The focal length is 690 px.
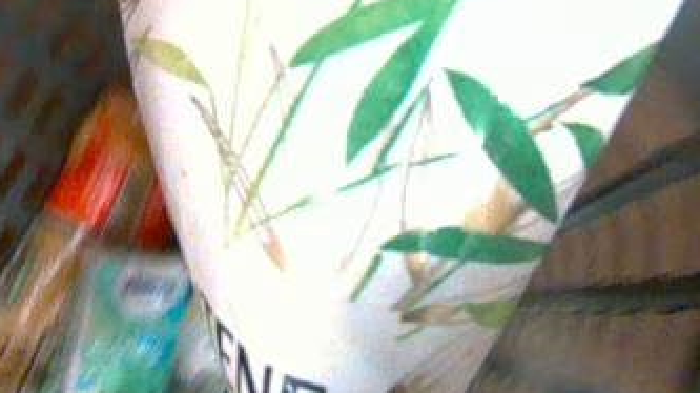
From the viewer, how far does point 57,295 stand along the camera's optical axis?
341 mm

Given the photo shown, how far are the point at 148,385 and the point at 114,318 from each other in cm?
4.0

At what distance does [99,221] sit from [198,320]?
7.1cm

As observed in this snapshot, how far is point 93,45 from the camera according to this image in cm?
32.8

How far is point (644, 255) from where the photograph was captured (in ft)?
1.348

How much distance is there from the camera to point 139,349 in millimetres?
333

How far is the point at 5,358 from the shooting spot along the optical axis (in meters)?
0.337

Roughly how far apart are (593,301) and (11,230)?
0.322 m

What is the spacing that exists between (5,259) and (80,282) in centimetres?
4.4

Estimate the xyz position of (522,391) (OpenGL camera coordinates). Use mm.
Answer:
(99, -112, -404)

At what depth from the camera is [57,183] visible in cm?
33.9

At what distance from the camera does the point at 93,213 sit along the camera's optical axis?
0.339 meters

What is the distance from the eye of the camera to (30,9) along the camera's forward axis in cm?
28.1

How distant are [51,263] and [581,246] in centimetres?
29.6

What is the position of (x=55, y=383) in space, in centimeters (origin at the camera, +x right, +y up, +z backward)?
(-14.5, -9.2, -33.8)

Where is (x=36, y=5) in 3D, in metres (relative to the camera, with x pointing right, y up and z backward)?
(-0.134, 0.082, -0.283)

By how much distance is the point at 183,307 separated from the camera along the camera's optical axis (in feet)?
1.137
